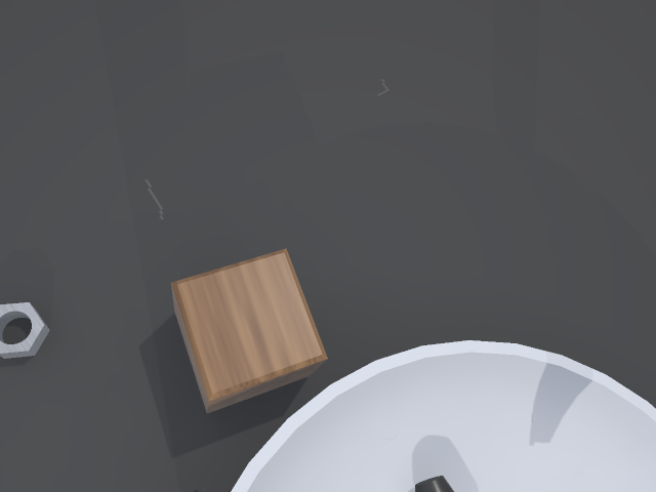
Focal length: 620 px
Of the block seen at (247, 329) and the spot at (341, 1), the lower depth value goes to the block seen at (247, 329).
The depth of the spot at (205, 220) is 18.7 cm.
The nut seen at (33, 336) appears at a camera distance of 16.0 cm.
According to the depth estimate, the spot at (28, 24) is 19.9 cm from the camera.
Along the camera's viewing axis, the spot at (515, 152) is 21.9 cm out.
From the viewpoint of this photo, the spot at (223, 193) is 19.2 cm away.
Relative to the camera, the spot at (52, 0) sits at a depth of 20.4 cm.
